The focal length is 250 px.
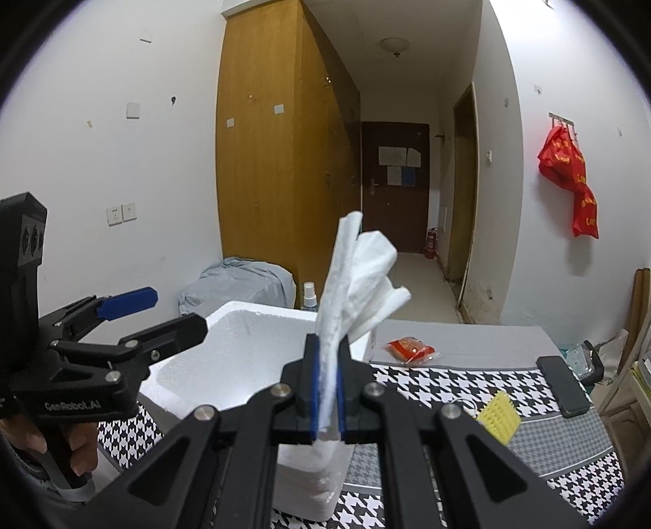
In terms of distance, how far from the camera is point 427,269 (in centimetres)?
307.9

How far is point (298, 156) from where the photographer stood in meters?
1.375

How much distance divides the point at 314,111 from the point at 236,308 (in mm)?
1741

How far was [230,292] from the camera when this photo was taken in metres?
1.271

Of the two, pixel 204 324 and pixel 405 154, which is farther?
pixel 405 154

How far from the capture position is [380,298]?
5.23 inches

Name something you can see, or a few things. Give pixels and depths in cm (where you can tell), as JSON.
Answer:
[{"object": "table", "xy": [467, 337], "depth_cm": 46.6}, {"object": "white tissue", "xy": [358, 276], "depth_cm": 11.7}, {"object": "small red packet", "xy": [411, 349], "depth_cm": 41.7}, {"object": "dark phone", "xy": [563, 385]}, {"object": "black-and-white houndstooth mat", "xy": [455, 381], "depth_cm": 35.5}]

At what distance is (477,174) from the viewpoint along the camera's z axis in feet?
5.331

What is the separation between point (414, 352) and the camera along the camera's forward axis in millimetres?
407

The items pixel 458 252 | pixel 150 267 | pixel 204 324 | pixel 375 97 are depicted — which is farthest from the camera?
pixel 375 97

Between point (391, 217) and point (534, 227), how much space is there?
281.9 cm

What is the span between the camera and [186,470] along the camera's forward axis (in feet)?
0.137

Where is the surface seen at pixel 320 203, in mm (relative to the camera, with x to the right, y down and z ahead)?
(-47, -569, 1878)

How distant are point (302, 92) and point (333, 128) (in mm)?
763

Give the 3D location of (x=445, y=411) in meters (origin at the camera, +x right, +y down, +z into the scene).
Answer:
(0.037, 0.042, 0.063)

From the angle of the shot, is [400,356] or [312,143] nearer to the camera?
[400,356]

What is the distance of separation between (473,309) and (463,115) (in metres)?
1.976

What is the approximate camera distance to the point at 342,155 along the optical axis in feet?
7.971
